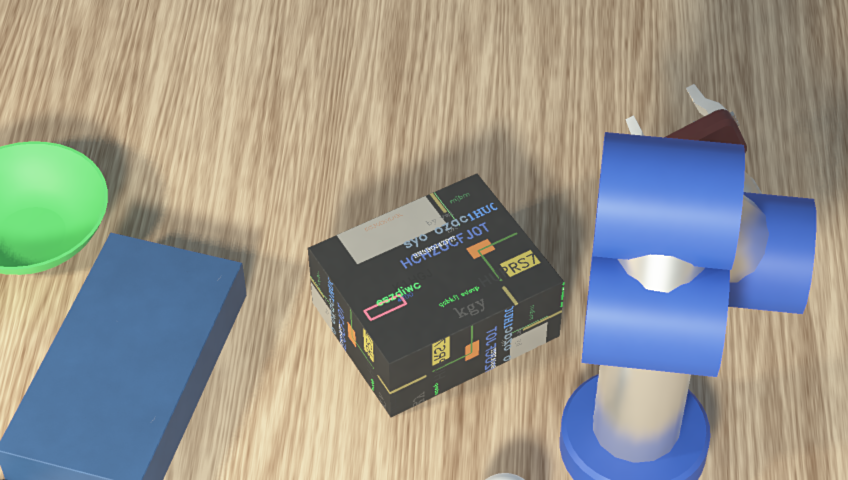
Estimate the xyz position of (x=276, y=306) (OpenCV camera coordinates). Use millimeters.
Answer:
(-136, 61, 1631)

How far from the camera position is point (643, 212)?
4.266ft

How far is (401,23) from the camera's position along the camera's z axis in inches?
73.62

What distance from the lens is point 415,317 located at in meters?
1.520

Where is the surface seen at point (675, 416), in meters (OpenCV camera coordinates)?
(0.206, 0.144, 1.445)

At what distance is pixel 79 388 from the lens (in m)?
1.513

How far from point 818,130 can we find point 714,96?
0.110 metres

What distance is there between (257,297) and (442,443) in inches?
9.22

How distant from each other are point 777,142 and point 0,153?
761mm

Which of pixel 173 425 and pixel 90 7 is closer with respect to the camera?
pixel 173 425

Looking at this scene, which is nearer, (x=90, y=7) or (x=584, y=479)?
(x=584, y=479)

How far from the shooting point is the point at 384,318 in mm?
1519

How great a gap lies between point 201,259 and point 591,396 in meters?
0.374

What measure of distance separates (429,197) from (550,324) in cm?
15.9

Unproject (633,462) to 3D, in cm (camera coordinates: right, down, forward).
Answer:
(17.5, 18.6, 148.0)

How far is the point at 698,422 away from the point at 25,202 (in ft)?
2.224

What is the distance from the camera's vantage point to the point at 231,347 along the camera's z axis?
5.253 ft

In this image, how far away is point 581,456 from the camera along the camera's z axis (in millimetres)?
1484

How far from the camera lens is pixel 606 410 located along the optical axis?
1.449 meters

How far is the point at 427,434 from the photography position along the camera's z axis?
5.054 feet
